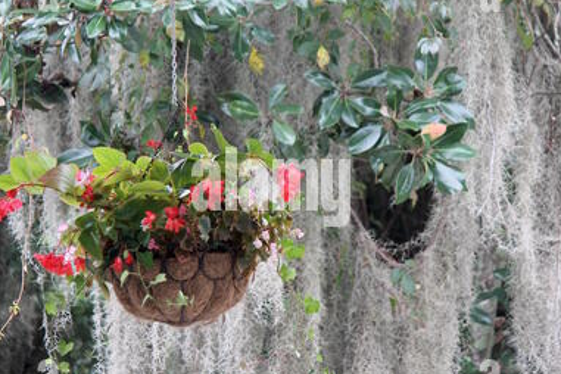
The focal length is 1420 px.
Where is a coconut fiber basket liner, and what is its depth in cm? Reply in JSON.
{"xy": [193, 281], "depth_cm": 326.0}
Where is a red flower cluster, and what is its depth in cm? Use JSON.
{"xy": [59, 264], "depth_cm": 325.5}
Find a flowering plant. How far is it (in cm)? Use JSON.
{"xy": [159, 208], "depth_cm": 318.3}
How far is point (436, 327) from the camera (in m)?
4.62
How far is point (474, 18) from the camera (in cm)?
409.5
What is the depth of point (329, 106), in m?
3.82
